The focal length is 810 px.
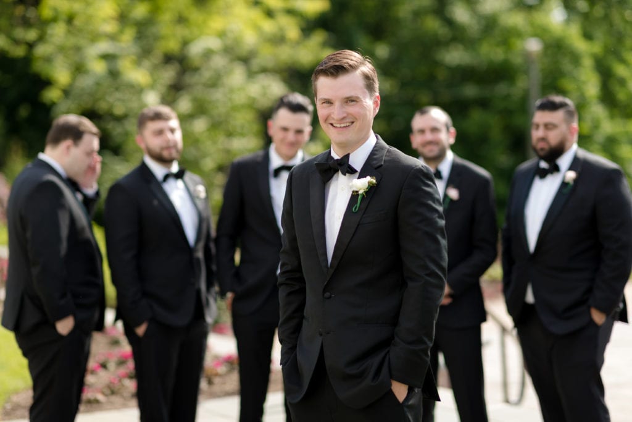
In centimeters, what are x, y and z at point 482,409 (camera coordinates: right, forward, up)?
(113, 546, -134)

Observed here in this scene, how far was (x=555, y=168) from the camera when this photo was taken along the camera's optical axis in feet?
17.3

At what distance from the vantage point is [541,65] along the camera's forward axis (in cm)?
2370

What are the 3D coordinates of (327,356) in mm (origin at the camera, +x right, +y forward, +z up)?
(48, 3426, -613)

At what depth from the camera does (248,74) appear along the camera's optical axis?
1847 centimetres

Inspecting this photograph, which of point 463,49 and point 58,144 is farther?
point 463,49

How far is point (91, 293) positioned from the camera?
17.5 ft

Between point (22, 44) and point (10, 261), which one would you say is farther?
point (22, 44)

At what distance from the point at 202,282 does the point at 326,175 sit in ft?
7.76

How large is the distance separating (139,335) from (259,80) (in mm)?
12642

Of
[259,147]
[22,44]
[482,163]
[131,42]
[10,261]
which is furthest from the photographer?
[482,163]

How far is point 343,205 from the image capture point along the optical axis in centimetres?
351

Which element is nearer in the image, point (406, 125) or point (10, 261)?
point (10, 261)

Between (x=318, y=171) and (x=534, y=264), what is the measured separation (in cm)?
225

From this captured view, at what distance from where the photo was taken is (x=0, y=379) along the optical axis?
7828mm

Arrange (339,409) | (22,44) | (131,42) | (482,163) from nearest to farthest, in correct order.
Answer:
1. (339,409)
2. (22,44)
3. (131,42)
4. (482,163)

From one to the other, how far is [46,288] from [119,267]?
549 mm

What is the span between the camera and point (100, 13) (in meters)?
10.9

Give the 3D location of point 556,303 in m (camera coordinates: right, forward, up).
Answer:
(1.52, 5.11, -0.58)

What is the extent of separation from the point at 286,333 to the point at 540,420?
363 cm

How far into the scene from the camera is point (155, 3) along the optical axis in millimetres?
11984

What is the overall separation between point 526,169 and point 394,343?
105 inches

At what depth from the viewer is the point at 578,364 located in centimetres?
498
